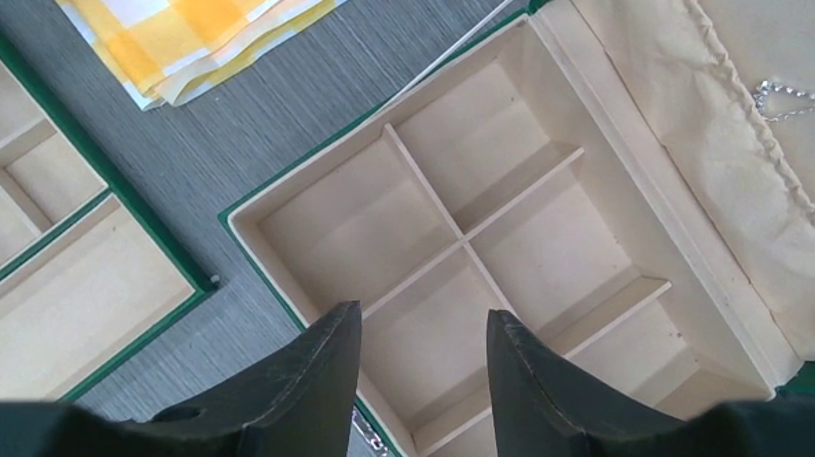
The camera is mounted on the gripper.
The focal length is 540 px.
Operator: Because of the large divided box at column 91, row 277, which side of the frame is the safe lane, right or left?
Robot: Right
Operator: Say the checkered cloth at column 179, row 6 is blown leftward. Does it drift toward the edge or the middle of the image?
Robot: The edge
Operator: Within the frame, could more equal-width items be lined up side by side to the right of the large divided box at column 91, row 277 than to its left?
Robot: Yes
